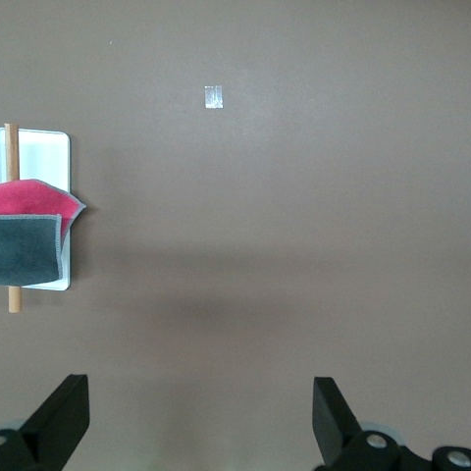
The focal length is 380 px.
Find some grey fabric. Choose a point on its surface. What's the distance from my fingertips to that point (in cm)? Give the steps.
Where the fingertips would meet: at (203, 383), depth ≈ 16.4 cm
Grey fabric: at (13, 250), depth ≈ 46.7 cm
Ahead = object depth − fingertip depth = 46.7 − 16.4 = 30.3 cm
Right of the fingertips ≈ -25.4 cm
Down from the fingertips ≈ -4.9 cm
Total distance = √(ahead² + right² + down²) = √(30.3² + (-25.4)² + (-4.9)²) = 39.8 cm
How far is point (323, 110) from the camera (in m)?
0.537
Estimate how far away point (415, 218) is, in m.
0.564
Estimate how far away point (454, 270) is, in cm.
57.7
